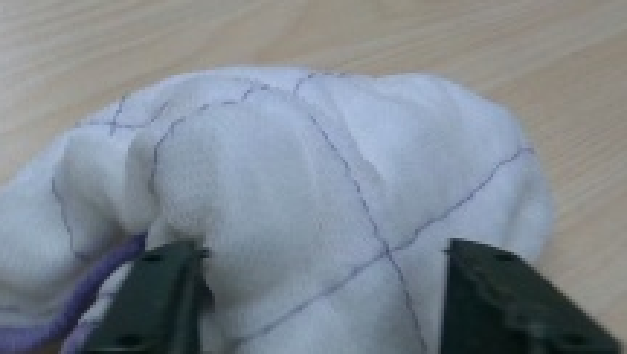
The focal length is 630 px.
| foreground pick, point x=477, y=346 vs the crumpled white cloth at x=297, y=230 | point x=477, y=346 |
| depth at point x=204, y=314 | 10.2cm |
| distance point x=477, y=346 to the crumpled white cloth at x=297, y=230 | 3.7cm |
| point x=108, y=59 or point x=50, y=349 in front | point x=50, y=349 |
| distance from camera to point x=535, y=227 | 16.2cm |
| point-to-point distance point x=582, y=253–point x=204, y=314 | 12.3cm |
